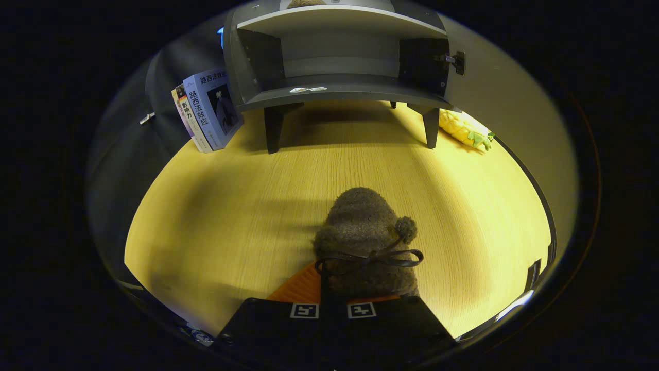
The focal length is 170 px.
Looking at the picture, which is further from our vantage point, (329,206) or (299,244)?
(329,206)

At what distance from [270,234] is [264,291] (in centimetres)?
8.2

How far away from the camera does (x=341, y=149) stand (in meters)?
0.30

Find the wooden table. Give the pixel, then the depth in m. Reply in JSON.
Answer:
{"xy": [216, 232], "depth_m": 0.193}

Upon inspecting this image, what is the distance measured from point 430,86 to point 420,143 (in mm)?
156

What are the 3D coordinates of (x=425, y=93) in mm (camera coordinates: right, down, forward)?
(171, -211, 228)

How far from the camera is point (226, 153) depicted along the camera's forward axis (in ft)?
1.08

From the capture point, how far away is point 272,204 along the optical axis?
0.736 feet

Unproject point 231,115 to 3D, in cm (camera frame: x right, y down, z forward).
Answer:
(-28.6, -24.8, 36.3)

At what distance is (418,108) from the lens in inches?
10.22

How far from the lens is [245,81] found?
0.19 metres

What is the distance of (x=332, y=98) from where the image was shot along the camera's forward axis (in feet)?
0.69

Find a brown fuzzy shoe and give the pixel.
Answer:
(363, 226)

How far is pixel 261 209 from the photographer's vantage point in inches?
8.62

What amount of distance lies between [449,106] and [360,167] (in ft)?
0.69

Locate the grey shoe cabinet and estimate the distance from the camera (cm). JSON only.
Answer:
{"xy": [340, 87], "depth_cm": 22.1}

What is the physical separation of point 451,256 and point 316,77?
485 millimetres

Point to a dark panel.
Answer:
[154,103]

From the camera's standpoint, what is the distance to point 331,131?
14.00 inches

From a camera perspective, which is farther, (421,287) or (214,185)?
(214,185)
